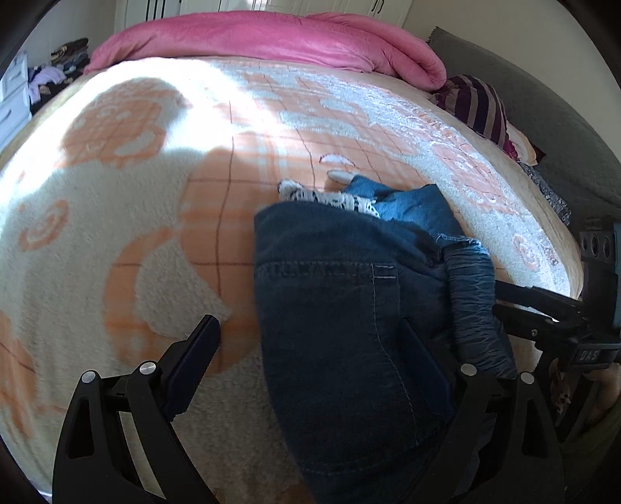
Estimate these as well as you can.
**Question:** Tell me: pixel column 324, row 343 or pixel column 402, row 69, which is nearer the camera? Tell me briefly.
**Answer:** Going with pixel column 324, row 343.

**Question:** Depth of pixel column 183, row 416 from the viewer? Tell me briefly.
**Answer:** About 3.3 inches.

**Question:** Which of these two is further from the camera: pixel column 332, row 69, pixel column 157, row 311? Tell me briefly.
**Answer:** Looks like pixel column 332, row 69.

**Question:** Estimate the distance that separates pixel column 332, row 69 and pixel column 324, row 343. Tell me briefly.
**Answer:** 32.0 inches

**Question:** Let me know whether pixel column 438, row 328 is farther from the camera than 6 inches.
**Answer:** nope

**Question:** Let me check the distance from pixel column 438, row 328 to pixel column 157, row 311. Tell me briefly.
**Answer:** About 5.9 inches, straight-line.

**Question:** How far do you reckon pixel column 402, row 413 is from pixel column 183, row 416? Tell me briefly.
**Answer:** Just about 4.1 inches.

